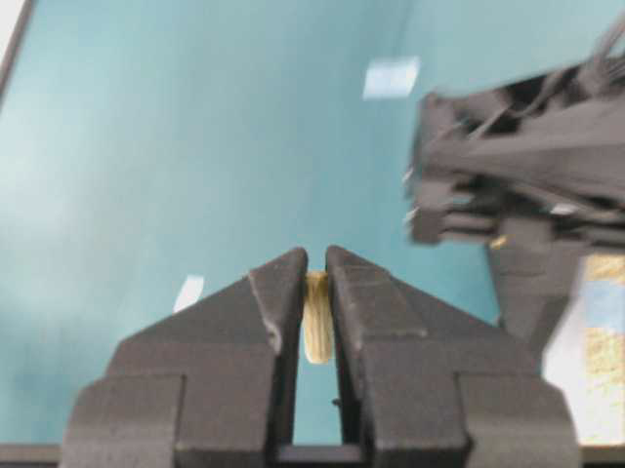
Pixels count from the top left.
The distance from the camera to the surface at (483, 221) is 211 millimeters.
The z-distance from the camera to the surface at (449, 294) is 320 millimeters.
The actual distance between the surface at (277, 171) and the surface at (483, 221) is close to 165 millimeters.
